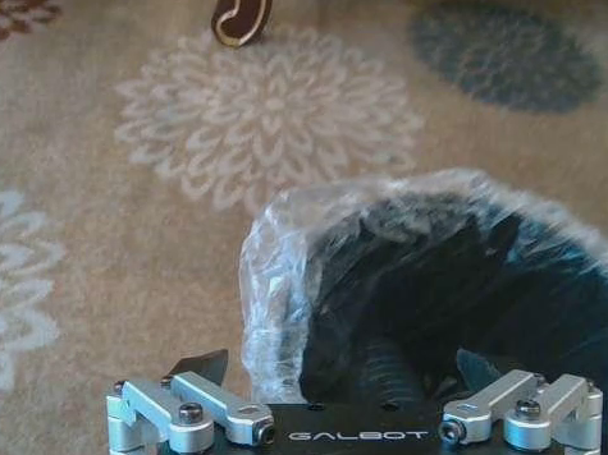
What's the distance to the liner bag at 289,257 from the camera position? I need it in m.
0.254
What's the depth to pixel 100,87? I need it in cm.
74.8
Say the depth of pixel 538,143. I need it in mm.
785
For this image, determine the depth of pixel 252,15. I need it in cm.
81.2
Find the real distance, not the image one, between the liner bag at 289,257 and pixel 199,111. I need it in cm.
53.9
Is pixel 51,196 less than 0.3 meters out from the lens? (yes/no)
no
